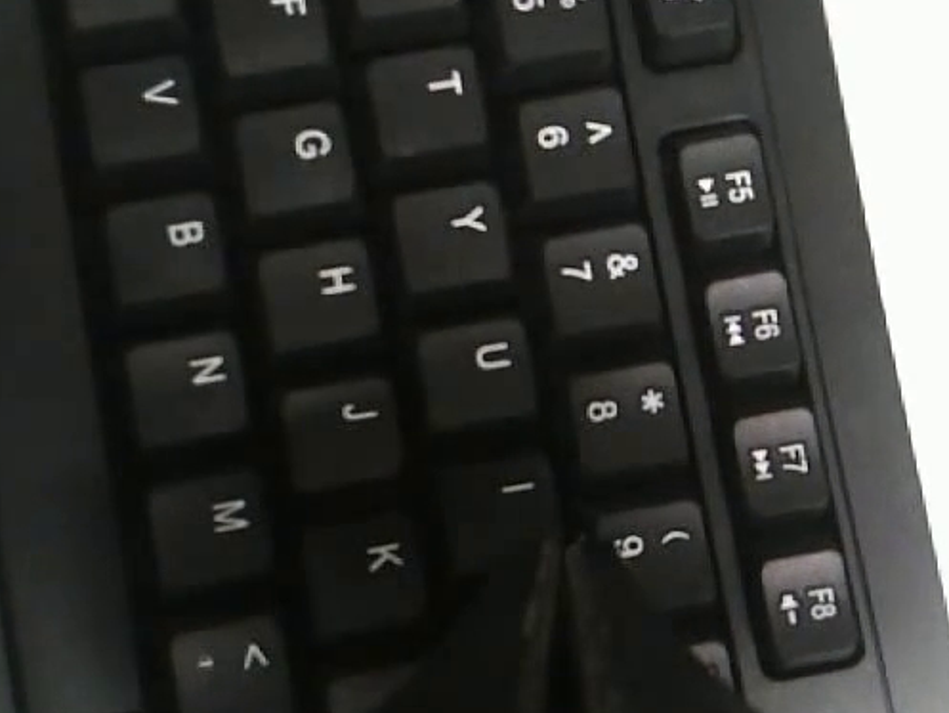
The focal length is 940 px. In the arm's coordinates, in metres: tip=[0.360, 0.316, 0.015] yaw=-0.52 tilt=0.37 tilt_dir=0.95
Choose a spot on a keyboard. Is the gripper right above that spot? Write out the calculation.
Keyboard: at (321, 297)
Where the gripper would land: (557, 645)
Error right in the image ≈ -0.034 m
Error up in the image ≈ 0.046 m
Image right, in the arm's axes = (cos(yaw), sin(yaw)) = (cos(-0.52), sin(-0.52)) = (0.868, -0.497)
Image up, in the arm's axes = (-sin(yaw), cos(yaw)) = (0.497, 0.868)
Move = error right × image right + error up × image up = -0.034 × (0.868, -0.497) + 0.046 × (0.497, 0.868) = (-0.007, 0.057) m
New position = tip + move = (0.360, 0.316) + (-0.007, 0.057) = (0.353, 0.373) m
Distance to move = √((-0.007)² + 0.057²) = 0.057 m
Lined up (within 0.02 m)? 0.057 ≥ 0.02, so no
